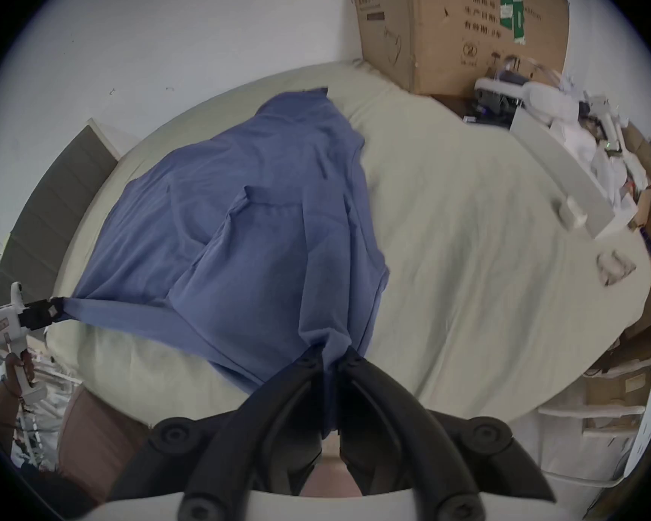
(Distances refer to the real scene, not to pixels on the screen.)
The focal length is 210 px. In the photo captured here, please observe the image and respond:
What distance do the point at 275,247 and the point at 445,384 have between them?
203 millimetres

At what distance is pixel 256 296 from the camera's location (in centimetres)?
19.6

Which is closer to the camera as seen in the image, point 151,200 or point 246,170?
point 246,170

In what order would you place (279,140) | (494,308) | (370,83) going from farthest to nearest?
(370,83)
(279,140)
(494,308)

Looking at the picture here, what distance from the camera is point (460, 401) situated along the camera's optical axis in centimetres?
12.2

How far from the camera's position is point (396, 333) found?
0.525ft

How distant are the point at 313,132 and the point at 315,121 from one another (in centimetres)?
3.7

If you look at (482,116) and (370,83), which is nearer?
(482,116)

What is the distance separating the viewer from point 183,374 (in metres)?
0.17

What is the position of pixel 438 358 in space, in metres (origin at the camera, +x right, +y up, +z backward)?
(0.090, -0.078, -0.143)

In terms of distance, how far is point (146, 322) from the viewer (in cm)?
19.1

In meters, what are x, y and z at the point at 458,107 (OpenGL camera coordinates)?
(0.292, 0.337, -0.333)

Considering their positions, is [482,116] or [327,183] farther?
[482,116]

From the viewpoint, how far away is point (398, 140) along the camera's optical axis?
0.924ft

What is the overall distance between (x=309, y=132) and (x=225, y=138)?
0.18 meters

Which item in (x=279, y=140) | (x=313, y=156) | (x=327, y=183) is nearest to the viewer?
(x=327, y=183)

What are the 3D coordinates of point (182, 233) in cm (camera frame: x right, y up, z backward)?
(-19.3, 3.6, -24.6)

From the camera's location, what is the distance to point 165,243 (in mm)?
252

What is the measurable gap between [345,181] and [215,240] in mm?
166

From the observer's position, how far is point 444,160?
24.9 centimetres

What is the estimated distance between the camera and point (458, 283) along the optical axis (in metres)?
0.17

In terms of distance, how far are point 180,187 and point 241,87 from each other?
2.568 ft

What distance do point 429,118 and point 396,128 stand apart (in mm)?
90
